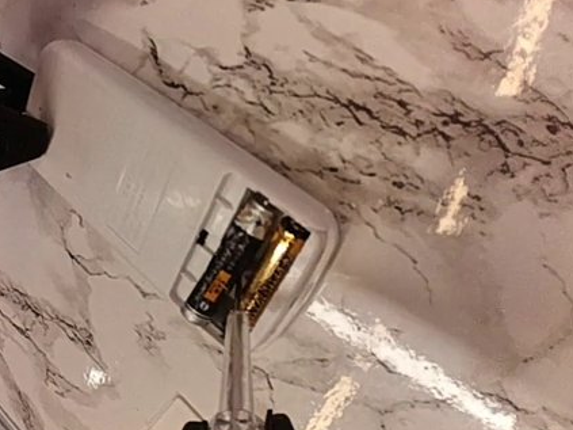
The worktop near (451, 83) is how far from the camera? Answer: It's roughly 0.115 meters from the lens.
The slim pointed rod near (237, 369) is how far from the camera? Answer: It's roughly 0.106 meters from the lens.
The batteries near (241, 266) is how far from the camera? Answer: It's roughly 0.132 meters from the lens.
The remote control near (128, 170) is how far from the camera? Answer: It's roughly 0.144 meters from the lens.
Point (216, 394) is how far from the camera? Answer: It's roughly 0.165 meters from the lens.
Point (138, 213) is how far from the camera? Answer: It's roughly 0.145 meters from the lens.
